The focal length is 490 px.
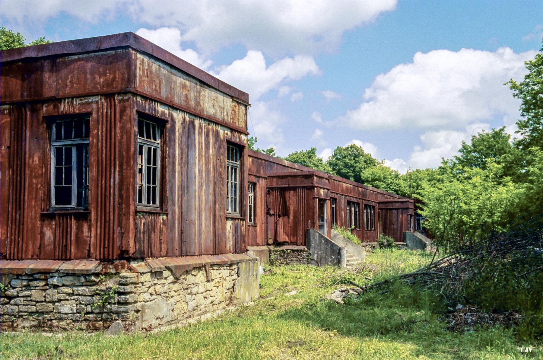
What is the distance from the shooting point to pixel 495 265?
32.4 ft

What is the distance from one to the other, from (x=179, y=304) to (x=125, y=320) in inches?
60.1

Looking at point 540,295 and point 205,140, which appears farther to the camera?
point 205,140

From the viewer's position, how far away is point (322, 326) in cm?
901

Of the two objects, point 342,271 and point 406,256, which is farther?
point 406,256

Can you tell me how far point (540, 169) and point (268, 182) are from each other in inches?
435

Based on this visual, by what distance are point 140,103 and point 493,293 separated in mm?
7574

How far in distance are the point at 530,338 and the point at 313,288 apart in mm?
6799

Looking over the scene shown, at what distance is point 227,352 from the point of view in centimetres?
702

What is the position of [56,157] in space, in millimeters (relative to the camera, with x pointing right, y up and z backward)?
(-4056, 415, -9180)

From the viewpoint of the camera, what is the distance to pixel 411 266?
15.8 m

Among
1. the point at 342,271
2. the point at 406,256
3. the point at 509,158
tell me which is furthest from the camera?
the point at 509,158

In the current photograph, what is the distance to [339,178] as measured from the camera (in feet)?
86.0

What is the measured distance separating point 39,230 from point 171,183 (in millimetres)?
2528

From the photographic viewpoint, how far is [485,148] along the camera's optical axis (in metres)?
39.2

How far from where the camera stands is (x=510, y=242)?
1006 centimetres

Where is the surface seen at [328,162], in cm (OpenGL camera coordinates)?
(642, 194, -5497)

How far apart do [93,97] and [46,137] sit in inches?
48.6

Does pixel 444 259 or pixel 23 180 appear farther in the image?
pixel 444 259

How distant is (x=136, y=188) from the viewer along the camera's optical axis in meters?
8.70

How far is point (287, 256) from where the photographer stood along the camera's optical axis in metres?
20.0

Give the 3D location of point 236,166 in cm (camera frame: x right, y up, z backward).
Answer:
(-92, 35, -1259)

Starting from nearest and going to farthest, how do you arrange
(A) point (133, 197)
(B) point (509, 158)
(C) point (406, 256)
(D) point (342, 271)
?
(A) point (133, 197)
(D) point (342, 271)
(C) point (406, 256)
(B) point (509, 158)
